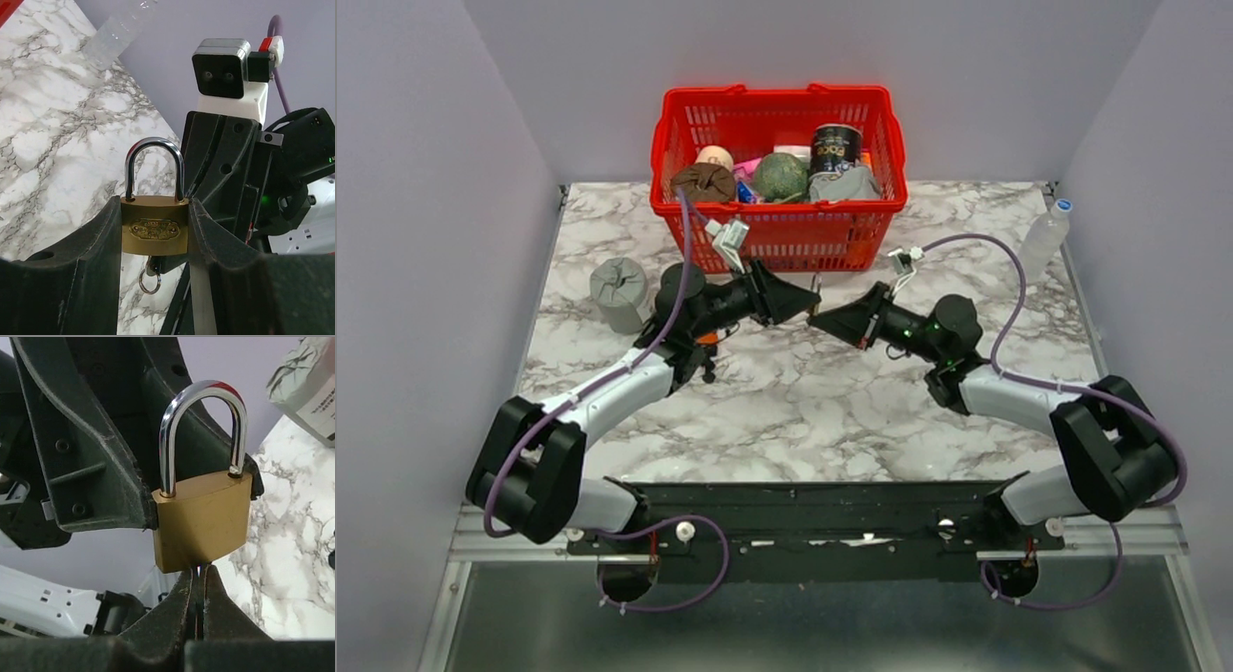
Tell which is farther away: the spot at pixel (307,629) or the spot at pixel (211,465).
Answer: The spot at pixel (307,629).
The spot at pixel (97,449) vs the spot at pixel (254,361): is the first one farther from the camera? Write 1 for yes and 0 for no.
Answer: 0
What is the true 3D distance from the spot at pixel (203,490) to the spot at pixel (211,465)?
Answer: 3.0 centimeters.
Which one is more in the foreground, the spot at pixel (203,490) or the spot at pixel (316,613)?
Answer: The spot at pixel (203,490).
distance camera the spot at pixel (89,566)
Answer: 81.6 centimeters.
